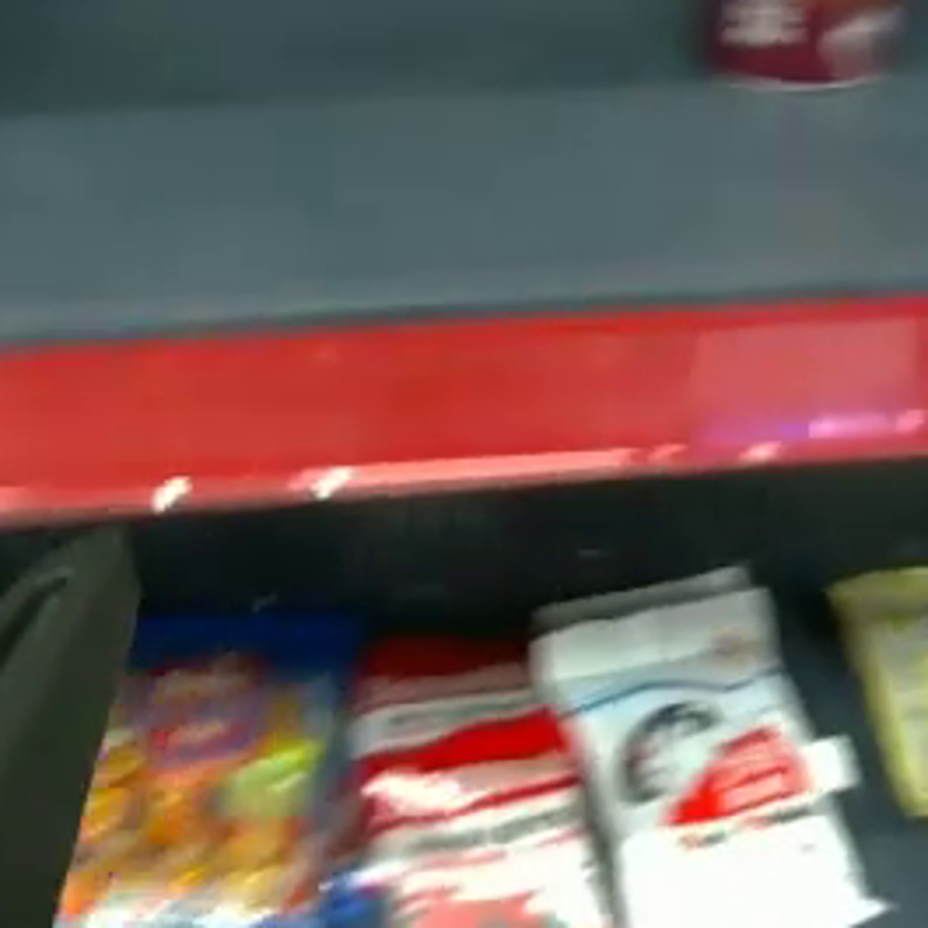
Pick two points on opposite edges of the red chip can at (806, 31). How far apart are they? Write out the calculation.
Real size ≈ 6.0 cm
Edges: (709, 31), (894, 31)
Size in pixels = 894 - 709 = 185 px
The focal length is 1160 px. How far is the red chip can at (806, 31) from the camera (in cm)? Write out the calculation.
Depth = focal length × real size / size in pixels = 1160 × 6.0 / 185 = 37.6 cm
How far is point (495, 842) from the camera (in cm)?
61.3
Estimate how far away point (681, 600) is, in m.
0.719
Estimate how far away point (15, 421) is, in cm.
28.0
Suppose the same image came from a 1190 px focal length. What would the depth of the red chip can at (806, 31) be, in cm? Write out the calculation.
Depth = focal length × real size / size in pixels = 1190 × 6.0 / 185 = 38.6 cm
